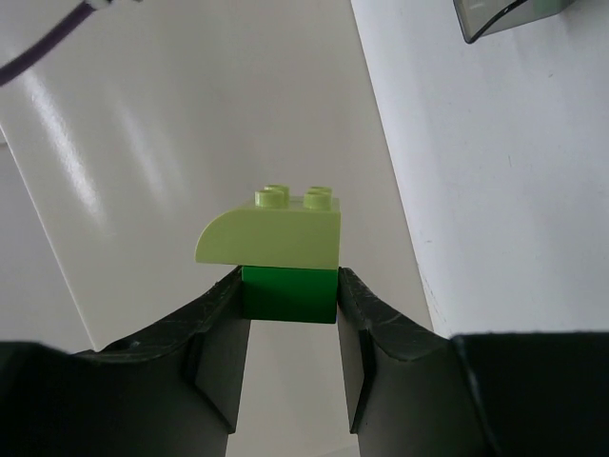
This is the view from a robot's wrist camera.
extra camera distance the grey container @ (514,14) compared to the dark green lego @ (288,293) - 87 millimeters
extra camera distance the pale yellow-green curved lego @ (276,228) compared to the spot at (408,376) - 74 millimeters
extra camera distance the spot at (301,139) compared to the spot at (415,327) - 481 millimeters
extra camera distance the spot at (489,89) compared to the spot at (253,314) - 191 millimeters
